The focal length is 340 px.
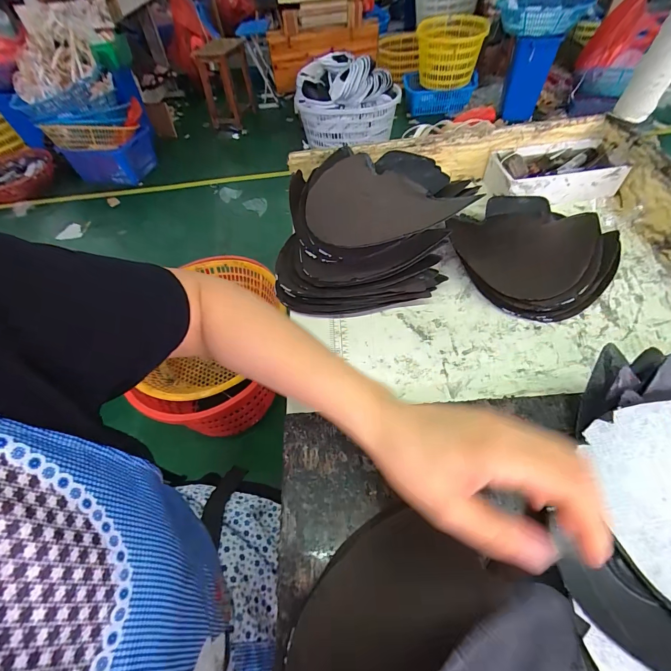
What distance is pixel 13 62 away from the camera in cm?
170.2

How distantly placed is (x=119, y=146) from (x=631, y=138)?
2229mm

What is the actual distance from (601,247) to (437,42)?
5.353 feet

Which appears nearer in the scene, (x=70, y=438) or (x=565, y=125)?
(x=70, y=438)

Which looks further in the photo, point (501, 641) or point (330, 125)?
point (330, 125)

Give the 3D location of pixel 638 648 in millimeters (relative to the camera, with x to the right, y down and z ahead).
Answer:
(194, 200, 219)

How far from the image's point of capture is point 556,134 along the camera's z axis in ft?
1.814

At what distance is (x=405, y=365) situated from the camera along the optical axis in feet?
1.330

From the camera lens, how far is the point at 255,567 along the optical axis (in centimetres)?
35.9

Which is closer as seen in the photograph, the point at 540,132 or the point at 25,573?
the point at 25,573

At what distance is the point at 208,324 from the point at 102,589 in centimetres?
18.6

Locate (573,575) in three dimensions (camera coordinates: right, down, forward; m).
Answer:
(0.166, 0.167, 0.239)

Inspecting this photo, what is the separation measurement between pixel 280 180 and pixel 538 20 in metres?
1.549

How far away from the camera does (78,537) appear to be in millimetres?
172

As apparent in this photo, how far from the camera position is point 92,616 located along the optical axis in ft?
0.555

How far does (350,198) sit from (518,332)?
273 millimetres

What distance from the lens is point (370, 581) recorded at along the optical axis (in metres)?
0.244

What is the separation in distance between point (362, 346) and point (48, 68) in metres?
2.245

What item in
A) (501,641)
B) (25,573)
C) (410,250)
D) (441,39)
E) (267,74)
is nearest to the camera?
(25,573)

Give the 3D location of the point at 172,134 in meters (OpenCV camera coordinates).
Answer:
(-1.041, -1.285, 2.182)

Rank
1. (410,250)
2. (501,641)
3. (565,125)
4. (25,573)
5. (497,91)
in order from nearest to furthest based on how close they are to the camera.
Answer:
1. (25,573)
2. (501,641)
3. (410,250)
4. (565,125)
5. (497,91)

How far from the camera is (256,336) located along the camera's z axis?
290 millimetres

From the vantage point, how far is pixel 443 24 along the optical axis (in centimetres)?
175.5
